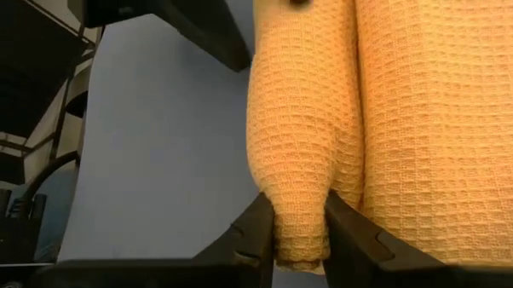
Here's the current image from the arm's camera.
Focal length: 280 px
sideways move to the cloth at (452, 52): 2 inches right
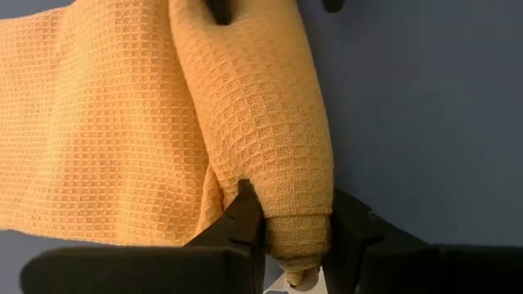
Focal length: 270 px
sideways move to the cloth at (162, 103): 2 inches left
